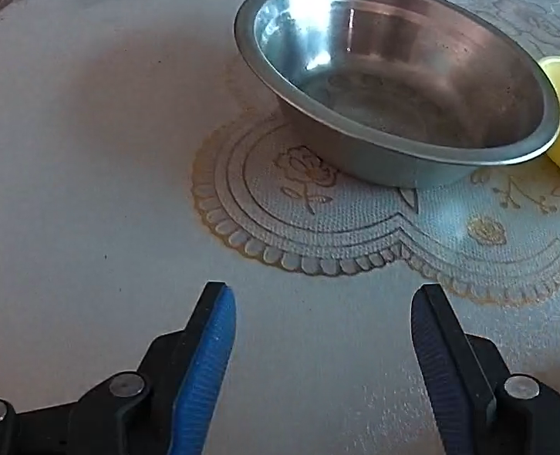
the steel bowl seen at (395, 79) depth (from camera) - 269 millimetres.
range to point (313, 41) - 250 millimetres.
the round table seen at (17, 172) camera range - 206 millimetres.
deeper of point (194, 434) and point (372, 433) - Point (372, 433).
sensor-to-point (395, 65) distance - 267 millimetres.
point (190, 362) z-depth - 90 millimetres.
